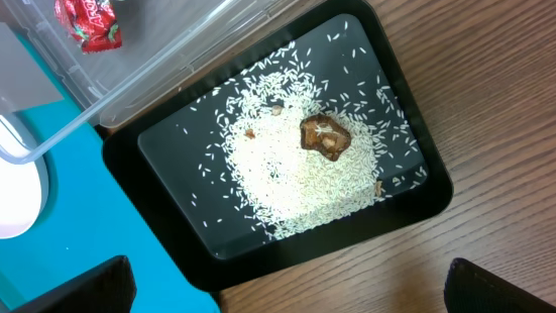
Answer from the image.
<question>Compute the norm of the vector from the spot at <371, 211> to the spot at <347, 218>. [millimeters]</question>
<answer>Approx. 25 millimeters.</answer>
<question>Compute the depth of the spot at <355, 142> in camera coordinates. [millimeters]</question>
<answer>Approx. 292 millimeters.</answer>
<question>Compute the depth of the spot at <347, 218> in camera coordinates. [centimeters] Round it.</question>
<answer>Approx. 32 centimeters.</answer>
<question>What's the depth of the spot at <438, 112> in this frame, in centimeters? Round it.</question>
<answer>Approx. 27 centimeters.</answer>
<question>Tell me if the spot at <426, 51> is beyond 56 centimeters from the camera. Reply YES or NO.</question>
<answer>NO.</answer>
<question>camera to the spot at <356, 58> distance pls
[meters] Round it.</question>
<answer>Approx. 0.27 meters.</answer>
